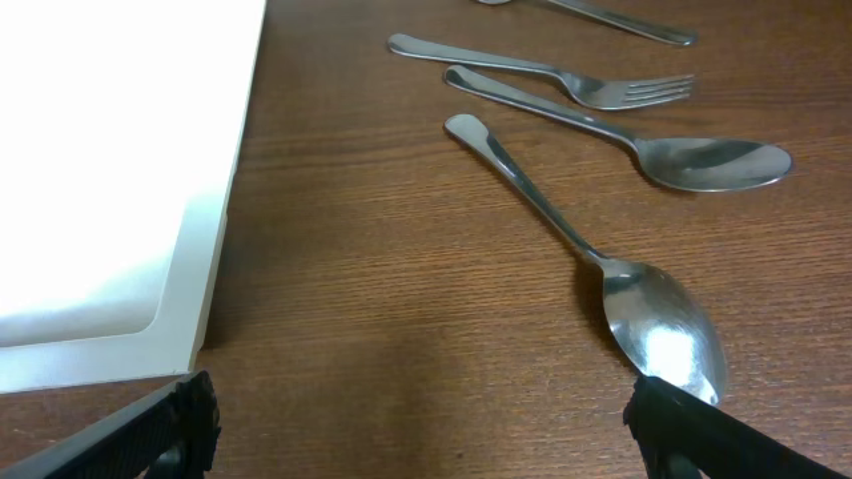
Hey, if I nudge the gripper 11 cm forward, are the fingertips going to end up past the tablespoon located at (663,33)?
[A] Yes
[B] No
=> B
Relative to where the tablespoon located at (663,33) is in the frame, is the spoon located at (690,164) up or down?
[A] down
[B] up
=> A
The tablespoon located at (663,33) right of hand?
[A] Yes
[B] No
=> A
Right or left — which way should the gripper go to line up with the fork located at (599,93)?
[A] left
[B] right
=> B
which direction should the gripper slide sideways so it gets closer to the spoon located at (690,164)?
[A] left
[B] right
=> B
